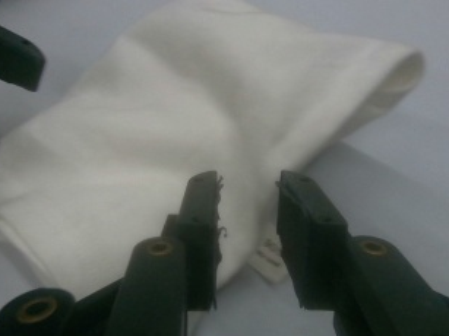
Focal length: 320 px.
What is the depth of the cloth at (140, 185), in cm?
11.5
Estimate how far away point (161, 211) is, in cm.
11.5
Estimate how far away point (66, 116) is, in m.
0.145
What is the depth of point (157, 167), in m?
0.129
